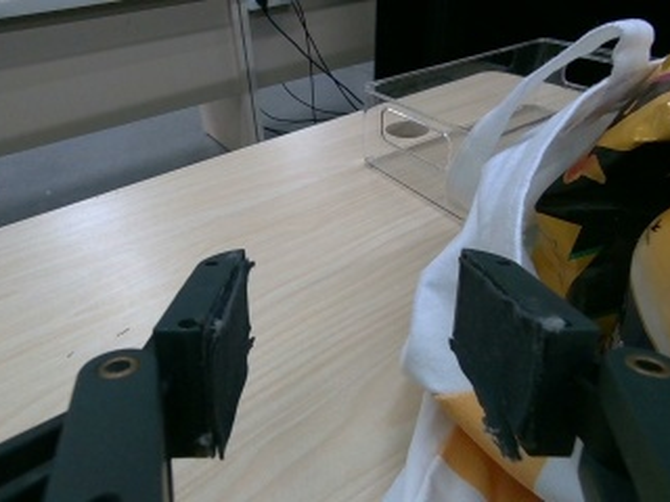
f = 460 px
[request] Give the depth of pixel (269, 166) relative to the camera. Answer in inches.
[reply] 18.3 inches
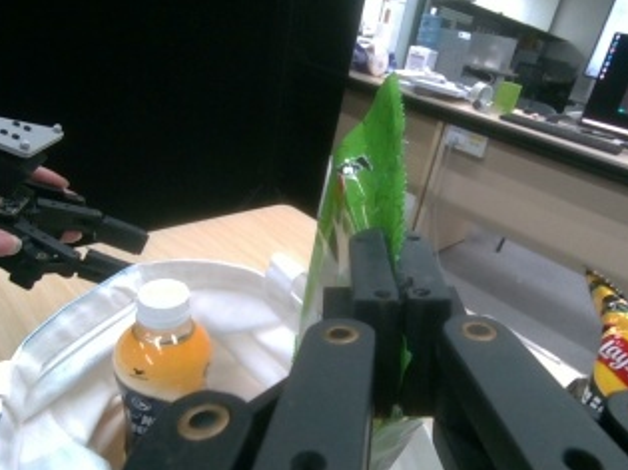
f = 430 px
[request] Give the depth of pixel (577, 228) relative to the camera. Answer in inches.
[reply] 55.8 inches
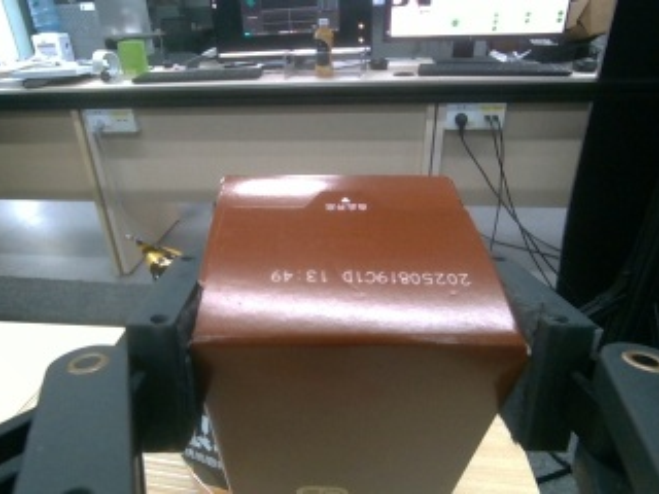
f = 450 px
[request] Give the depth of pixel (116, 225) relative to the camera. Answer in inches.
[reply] 63.5 inches
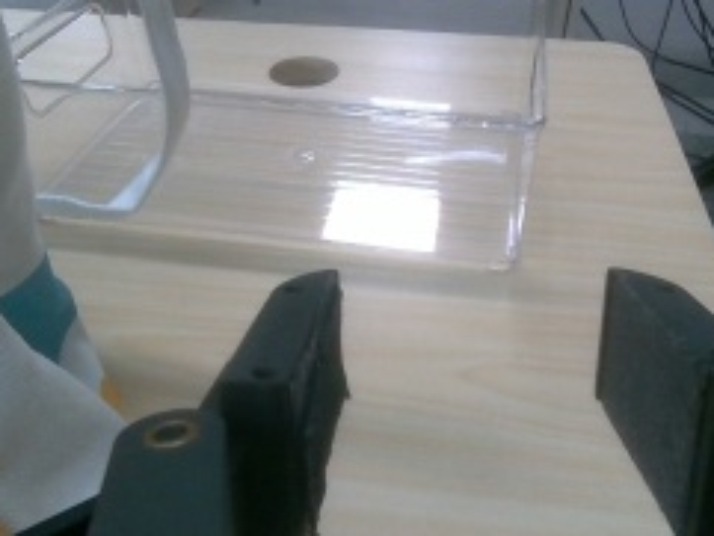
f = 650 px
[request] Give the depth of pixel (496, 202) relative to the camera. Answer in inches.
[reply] 13.4 inches
